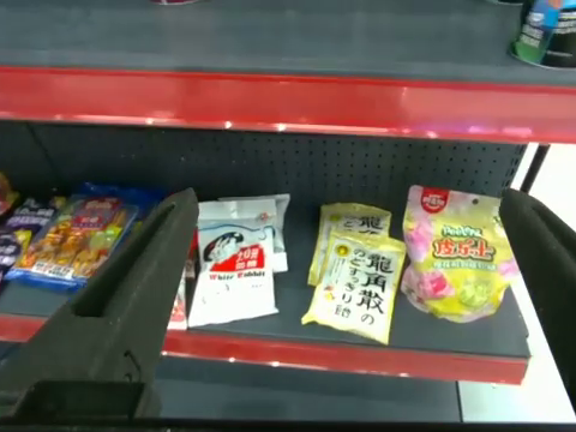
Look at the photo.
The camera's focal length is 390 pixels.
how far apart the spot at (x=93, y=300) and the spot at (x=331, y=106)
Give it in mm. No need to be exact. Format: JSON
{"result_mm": 235}
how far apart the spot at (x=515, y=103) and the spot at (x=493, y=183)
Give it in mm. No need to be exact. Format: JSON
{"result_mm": 472}
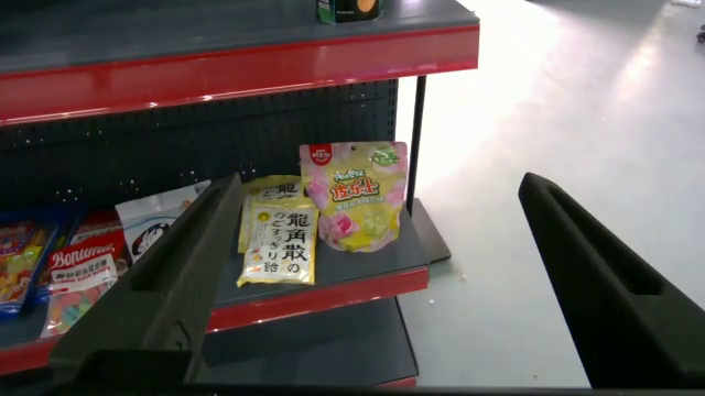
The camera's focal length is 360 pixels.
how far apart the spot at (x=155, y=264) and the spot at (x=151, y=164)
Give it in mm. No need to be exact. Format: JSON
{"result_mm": 741}
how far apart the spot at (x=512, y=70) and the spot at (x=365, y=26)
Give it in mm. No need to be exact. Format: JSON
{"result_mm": 2097}
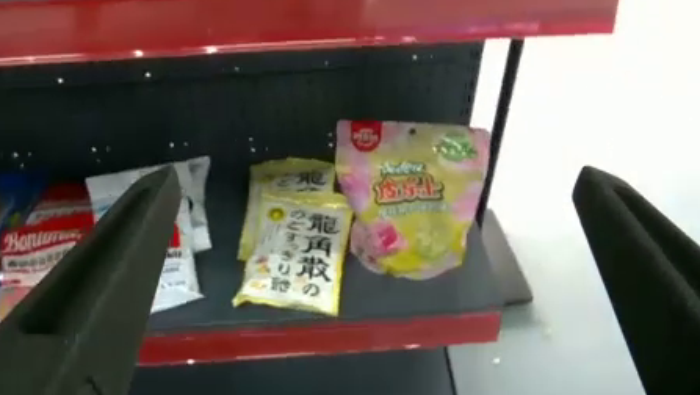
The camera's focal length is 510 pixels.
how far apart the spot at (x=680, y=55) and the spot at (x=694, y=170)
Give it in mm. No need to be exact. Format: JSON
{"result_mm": 633}
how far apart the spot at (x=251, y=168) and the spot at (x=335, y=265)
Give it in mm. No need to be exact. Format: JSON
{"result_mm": 234}
